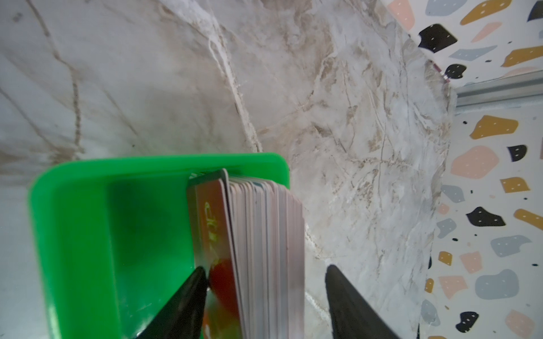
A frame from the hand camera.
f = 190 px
[INFO] fingers to the green tray located at (108, 208) forward along the gripper's axis: 0.5 inches
[INFO] required lateral move for the green tray located at (108, 208): left
[INFO] TCP vertical move in camera frame for the green tray located at (108, 208): up
